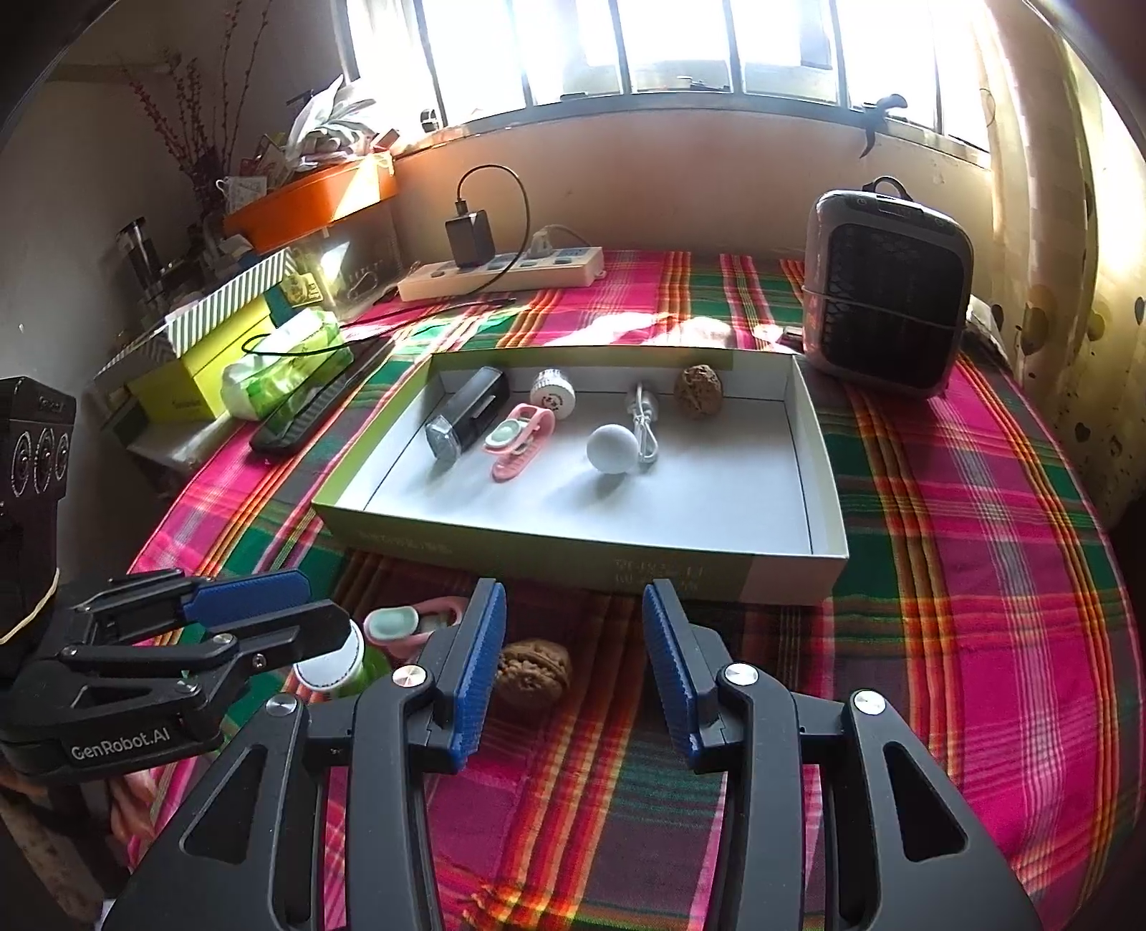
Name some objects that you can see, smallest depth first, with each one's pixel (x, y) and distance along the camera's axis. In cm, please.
- pink clip: [403, 649]; 16.0 cm
- black portable heater: [887, 290]; 19.7 cm
- shallow cardboard box: [741, 504]; 20.2 cm
- white ball: [613, 449]; 21.7 cm
- white cable: [642, 404]; 24.4 cm
- pink clip: [538, 423]; 24.8 cm
- white bottle cap: [551, 389]; 25.2 cm
- orange planter: [309, 204]; 41.0 cm
- white power strip: [578, 266]; 41.9 cm
- black power adapter: [469, 234]; 44.4 cm

